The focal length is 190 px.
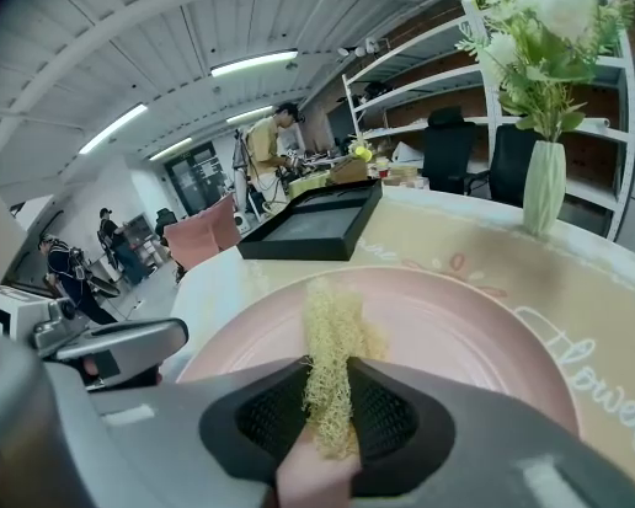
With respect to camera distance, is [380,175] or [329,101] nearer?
[380,175]

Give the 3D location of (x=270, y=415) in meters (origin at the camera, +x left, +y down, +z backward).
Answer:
(0.021, 0.068, -0.062)

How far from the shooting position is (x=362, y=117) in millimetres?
2462

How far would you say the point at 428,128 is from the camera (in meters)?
1.280

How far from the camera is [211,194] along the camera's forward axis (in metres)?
4.717

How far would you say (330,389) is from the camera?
9.1cm

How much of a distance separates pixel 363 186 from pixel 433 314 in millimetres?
405

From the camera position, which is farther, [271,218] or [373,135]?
[373,135]

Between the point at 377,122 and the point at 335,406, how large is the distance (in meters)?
3.468

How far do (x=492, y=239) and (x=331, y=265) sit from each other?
0.224 m

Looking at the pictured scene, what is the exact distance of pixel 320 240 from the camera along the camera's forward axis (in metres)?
0.247

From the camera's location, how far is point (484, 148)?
3.913ft

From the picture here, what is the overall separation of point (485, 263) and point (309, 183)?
1782mm

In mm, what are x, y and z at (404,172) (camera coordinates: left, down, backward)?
(-518, -501, -1015)

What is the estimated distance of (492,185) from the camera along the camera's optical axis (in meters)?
0.925

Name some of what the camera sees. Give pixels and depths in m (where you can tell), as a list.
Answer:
- pale vase (543, 190)
- sponge (331, 332): 0.110 m
- pink plate (459, 326): 0.106 m

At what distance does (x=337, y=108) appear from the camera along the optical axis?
2.933 m
